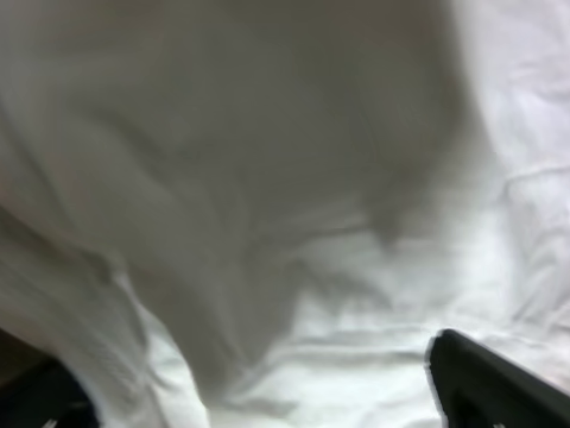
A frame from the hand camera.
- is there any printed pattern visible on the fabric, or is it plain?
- It looks plain, with only creases and shadows and no visible print.
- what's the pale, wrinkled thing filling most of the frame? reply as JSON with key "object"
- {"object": "white cloth"}
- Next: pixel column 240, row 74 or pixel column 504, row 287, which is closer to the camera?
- Between pixel column 504, row 287 and pixel column 240, row 74, the nearer to the camera turns out to be pixel column 240, row 74.
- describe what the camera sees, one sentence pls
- A blurry close-up of rumpled white fabric with shadows across it and dark gripper parts at the bottom corners.
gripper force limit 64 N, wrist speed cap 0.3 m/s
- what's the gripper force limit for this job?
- The gripper force limit is 64 N.
